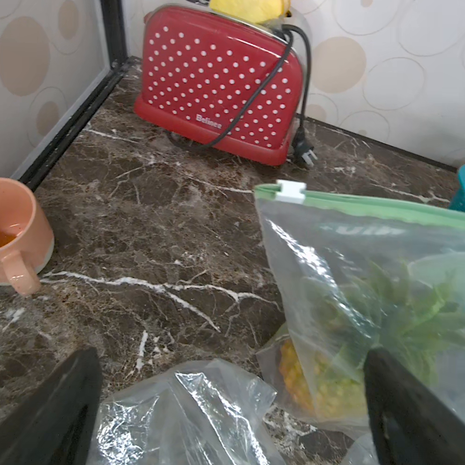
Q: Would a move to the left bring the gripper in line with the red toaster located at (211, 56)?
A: yes
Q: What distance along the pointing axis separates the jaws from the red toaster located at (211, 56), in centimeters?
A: 41.2 centimeters
